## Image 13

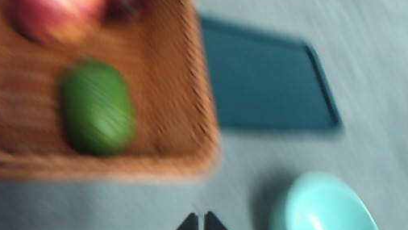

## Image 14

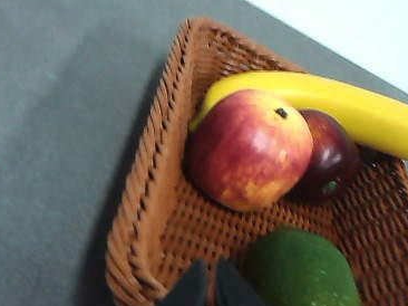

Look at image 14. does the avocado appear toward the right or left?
right
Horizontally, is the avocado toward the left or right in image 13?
left
